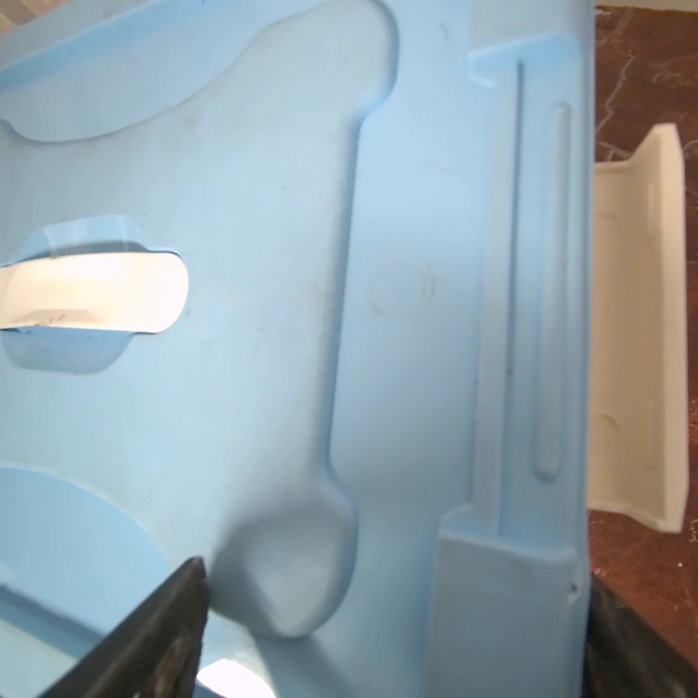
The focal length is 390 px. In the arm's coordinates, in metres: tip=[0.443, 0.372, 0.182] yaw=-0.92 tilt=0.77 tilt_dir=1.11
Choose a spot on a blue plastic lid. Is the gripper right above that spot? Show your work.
Blue plastic lid: pixel (339, 437)
Where the gripper would land: (372, 575)
Offset right in the picture ≈ -0.003 m
Offset up in the picture ≈ 0.030 m
Picture right, in the arm's axes = (cos(yaw), sin(yaw)) = (cos(-0.92), sin(-0.92)) = (0.606, -0.796)
Picture up, in the arm's axes = (-sin(yaw), cos(yaw)) = (0.796, 0.606)
Move = offset right × picture right + offset up × picture up = -0.003 × (0.606, -0.796) + 0.030 × (0.796, 0.606) = (0.022, 0.021) m
New position = tip + move = (0.443, 0.372) + (0.022, 0.021) = (0.465, 0.393) m
Length of the move = √(0.022² + 0.021²) = 0.030 m
Lined up (within 0.02 m)? 0.030 ≥ 0.02, so no
